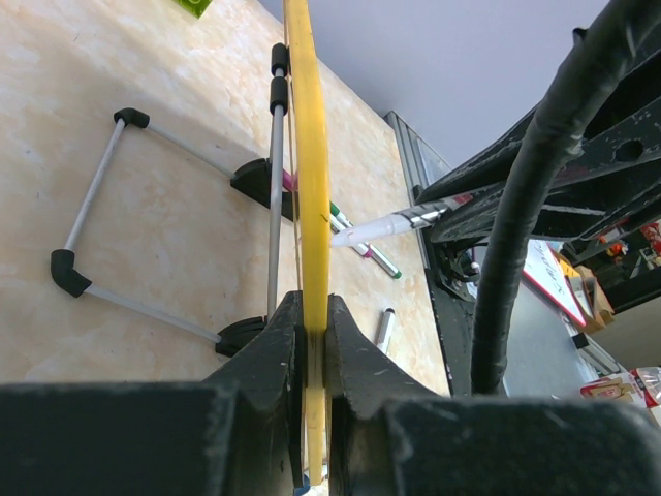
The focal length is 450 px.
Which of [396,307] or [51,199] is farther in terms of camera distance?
[396,307]

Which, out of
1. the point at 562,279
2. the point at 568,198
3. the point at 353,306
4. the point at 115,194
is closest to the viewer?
the point at 568,198

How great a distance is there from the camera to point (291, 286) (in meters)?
0.352

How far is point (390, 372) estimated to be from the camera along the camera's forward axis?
0.289ft

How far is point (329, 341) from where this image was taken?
111mm

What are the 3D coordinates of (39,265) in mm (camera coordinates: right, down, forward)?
(-145, 9, 216)

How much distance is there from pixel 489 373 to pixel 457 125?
84.5cm

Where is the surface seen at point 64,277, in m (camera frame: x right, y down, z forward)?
(-0.133, 0.015, 0.216)

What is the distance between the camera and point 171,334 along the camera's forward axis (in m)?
0.251

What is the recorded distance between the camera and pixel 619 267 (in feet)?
8.140

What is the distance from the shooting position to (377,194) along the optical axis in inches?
23.14

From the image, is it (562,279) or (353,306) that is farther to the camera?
(562,279)

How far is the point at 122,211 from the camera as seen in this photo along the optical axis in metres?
0.270

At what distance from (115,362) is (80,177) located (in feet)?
0.381

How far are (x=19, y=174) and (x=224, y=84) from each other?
0.833 ft

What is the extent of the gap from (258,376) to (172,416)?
50 millimetres

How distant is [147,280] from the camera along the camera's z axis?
0.844 ft
